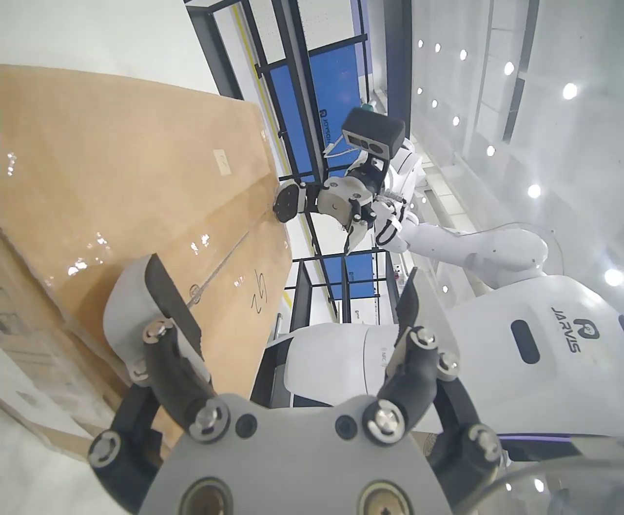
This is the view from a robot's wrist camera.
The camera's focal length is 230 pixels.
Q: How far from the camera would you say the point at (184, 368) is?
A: Around 2.9 in.
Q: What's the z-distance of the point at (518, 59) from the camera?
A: Its depth is about 118.1 in.
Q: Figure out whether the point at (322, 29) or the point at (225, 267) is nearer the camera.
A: The point at (225, 267).
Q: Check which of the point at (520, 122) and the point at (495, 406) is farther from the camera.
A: It's the point at (520, 122).
